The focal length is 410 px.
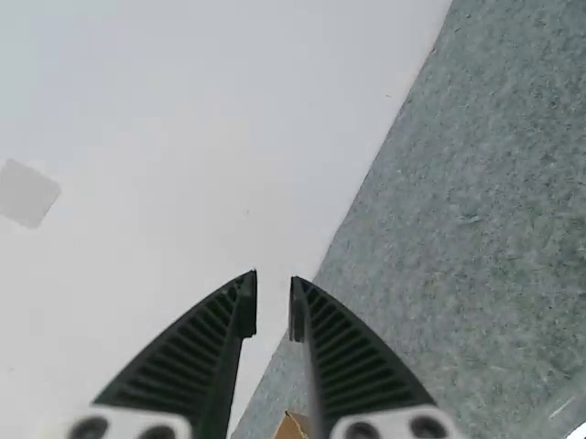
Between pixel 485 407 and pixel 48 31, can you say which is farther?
pixel 48 31

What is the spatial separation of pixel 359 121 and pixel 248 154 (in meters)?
0.166

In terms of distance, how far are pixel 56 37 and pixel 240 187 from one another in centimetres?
26.6

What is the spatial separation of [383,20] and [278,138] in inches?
8.75

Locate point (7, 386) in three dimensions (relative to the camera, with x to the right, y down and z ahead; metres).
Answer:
(-0.356, 0.202, 0.498)

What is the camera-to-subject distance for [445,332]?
0.359 metres

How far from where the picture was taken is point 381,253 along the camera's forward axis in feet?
1.649

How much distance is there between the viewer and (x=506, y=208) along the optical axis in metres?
0.354

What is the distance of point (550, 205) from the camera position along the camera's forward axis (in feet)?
1.042

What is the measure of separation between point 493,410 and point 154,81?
0.484 metres

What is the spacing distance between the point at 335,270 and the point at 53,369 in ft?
1.247

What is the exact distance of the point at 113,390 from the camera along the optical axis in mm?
84

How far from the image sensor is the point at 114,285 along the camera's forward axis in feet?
1.705

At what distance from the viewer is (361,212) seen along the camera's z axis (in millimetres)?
587

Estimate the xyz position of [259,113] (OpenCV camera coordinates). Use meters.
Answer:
(-0.055, -0.141, 0.544)

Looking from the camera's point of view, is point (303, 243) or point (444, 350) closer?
point (444, 350)

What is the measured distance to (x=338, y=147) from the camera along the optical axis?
1.912ft

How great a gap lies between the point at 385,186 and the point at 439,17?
10.21 inches

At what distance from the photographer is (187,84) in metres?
0.513

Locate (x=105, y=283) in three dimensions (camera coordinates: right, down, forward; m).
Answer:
(-0.243, 0.079, 0.516)

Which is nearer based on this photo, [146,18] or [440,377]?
[440,377]
